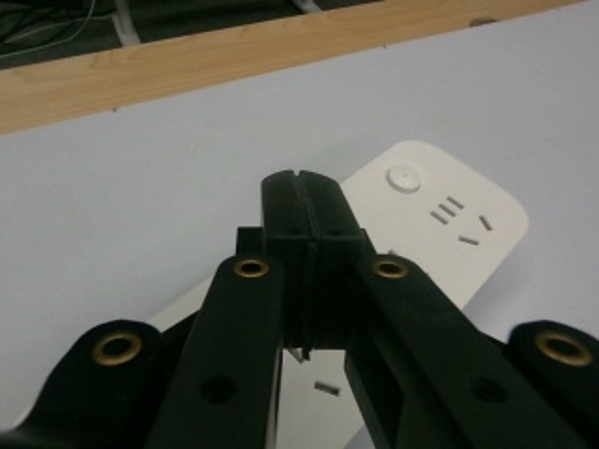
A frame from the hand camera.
Point (203, 25): more than 4000 mm from the lens or not? Answer yes or no.
no
So how far is point (358, 345) from point (203, 25) (mm)?
1778
When you look at this picture and think about how far things are from the camera, which would you say is nearer, point (373, 227) or point (358, 345)?
point (358, 345)
Work out how far point (234, 154) is from the camera's viewpoint. (in mm)
225
Say the depth of point (233, 90). (in mm)
259
